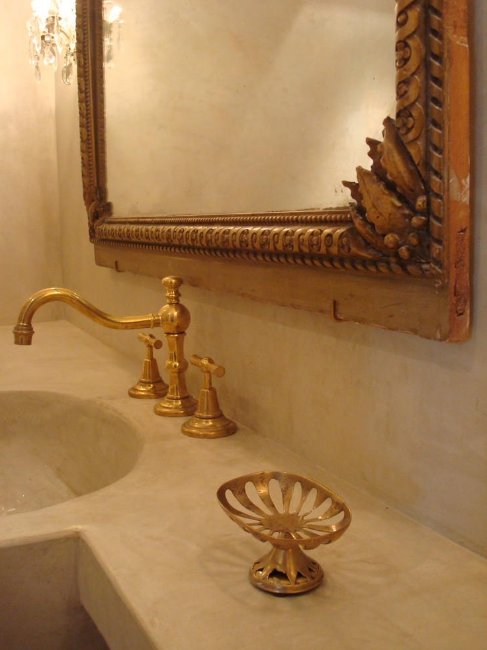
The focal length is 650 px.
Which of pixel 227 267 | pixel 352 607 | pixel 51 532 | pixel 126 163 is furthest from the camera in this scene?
pixel 126 163

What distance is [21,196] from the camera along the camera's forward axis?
169 cm

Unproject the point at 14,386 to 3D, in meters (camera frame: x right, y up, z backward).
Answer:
(-0.39, -0.11, -1.11)

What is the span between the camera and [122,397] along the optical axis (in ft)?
3.40

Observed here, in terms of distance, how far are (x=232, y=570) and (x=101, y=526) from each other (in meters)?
0.15

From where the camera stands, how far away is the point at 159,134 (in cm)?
104

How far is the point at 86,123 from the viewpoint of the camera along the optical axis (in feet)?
4.35

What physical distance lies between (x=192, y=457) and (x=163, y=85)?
59 cm

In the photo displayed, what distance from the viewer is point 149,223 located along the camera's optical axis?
1045mm

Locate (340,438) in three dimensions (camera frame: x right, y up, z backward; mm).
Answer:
(105, -123, -703)

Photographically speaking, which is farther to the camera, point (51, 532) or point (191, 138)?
point (191, 138)

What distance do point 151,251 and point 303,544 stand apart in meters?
0.69

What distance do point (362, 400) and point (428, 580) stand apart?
20 cm

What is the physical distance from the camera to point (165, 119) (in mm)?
1012

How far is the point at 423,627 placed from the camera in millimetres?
448

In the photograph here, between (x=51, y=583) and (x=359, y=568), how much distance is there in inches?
11.3

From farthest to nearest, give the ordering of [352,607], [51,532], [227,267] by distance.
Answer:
[227,267] > [51,532] > [352,607]

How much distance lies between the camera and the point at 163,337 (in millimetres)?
1134

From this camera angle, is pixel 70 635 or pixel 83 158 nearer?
pixel 70 635

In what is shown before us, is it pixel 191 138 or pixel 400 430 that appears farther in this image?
pixel 191 138

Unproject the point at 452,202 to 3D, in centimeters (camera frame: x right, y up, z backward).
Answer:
(16, 9, -50)

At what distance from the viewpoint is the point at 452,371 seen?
1.81ft

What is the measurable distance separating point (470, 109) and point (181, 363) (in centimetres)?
56
